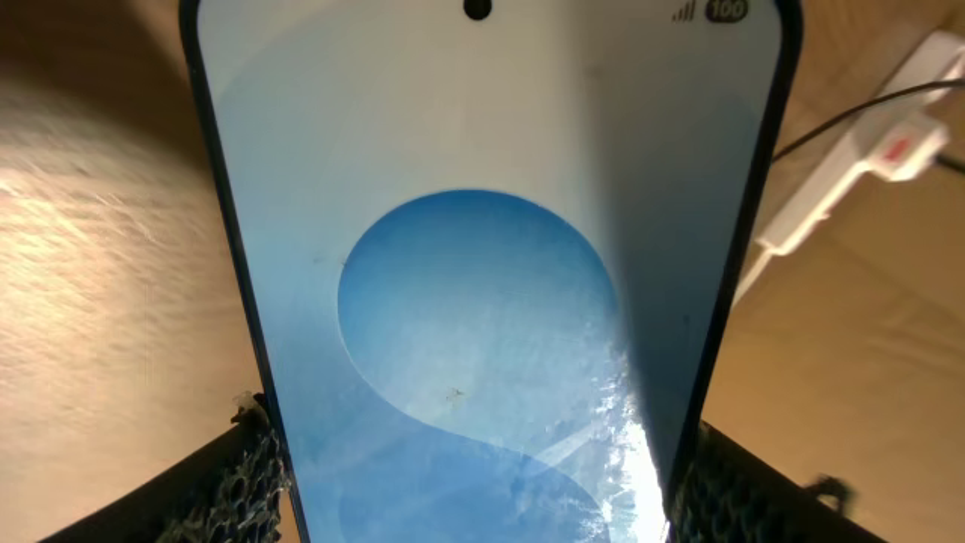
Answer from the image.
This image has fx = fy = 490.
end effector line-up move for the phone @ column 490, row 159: 0.002 m right and 0.056 m up
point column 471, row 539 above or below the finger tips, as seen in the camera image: below
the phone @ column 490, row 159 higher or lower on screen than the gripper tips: higher
